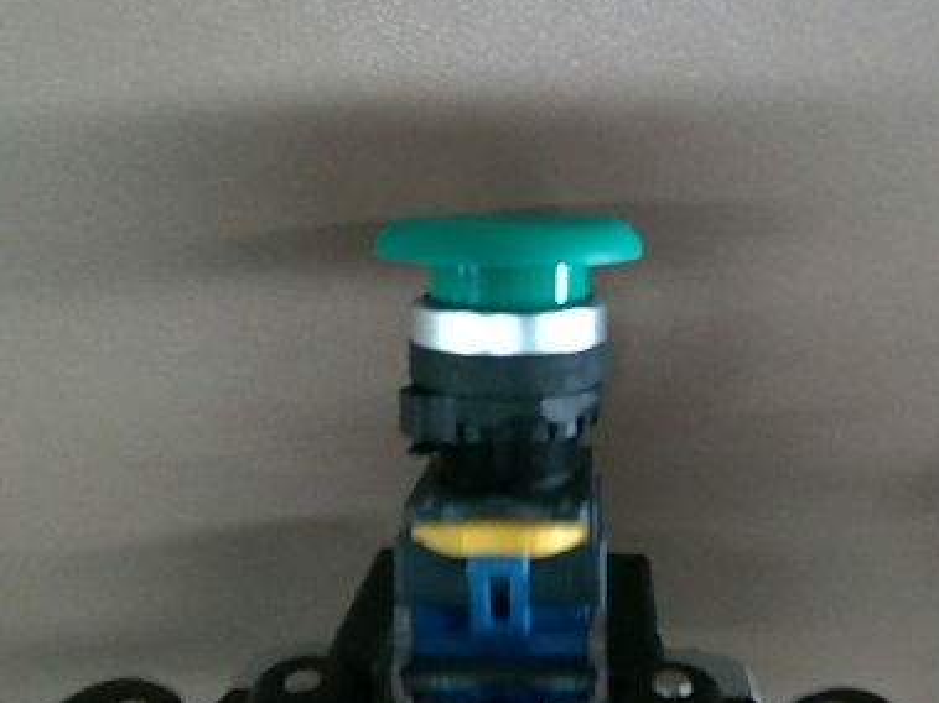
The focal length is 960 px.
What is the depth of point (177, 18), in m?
0.150
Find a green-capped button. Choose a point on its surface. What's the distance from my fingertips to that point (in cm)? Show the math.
Where the fingertips would meet: at (517, 612), depth: about 16.4 cm
Green-capped button: at (494, 261), depth: about 12.3 cm
Ahead = object depth - fingertip depth = 12.3 - 16.4 = -4.1 cm
Right of the fingertips: about 0.0 cm
Down from the fingertips: about -6.0 cm
Distance = sqrt(ahead^2 + right^2 + down^2) = sqrt((-4.1)^2 + 0.0^2 + (-6.0)^2) = 7.3 cm
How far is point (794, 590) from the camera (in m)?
0.173
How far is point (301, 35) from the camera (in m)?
0.151
